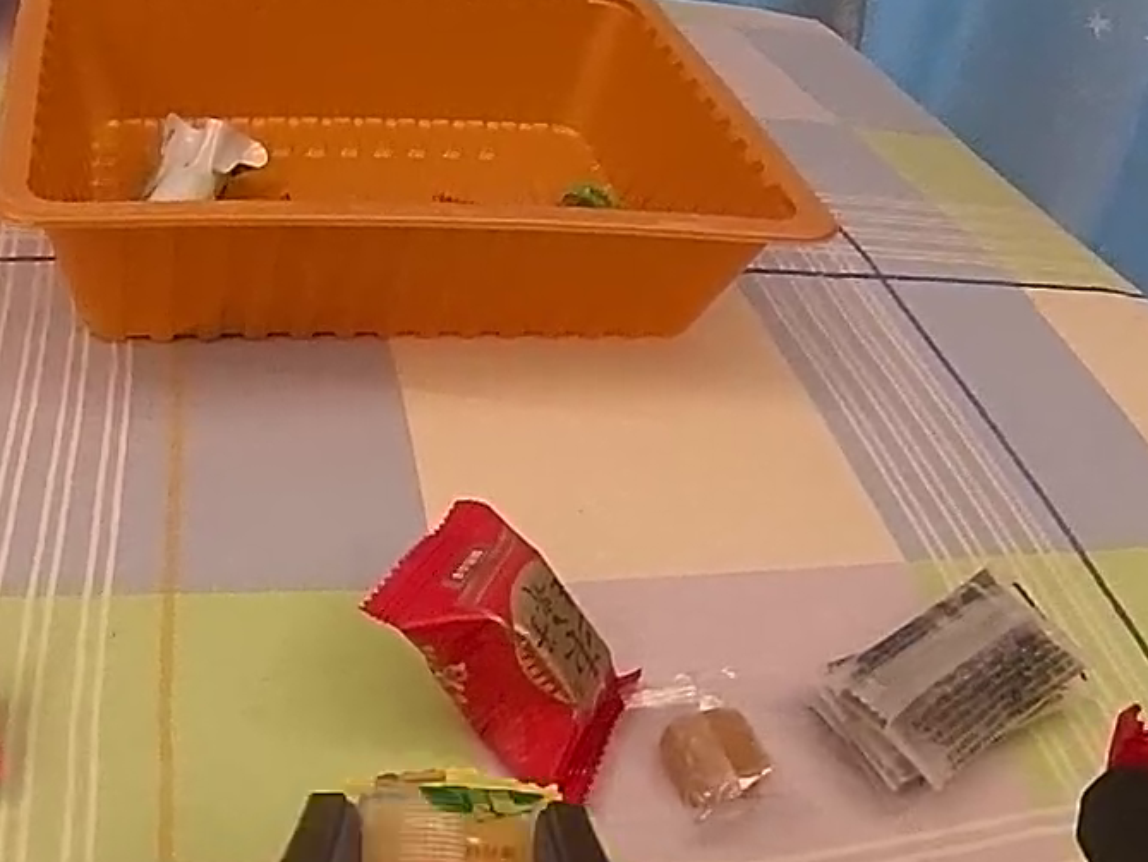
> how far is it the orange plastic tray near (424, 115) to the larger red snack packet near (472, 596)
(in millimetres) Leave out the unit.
334
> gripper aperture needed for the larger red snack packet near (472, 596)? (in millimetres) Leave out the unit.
35
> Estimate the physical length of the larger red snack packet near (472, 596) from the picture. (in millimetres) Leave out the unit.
65
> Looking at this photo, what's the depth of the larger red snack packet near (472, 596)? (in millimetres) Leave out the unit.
279
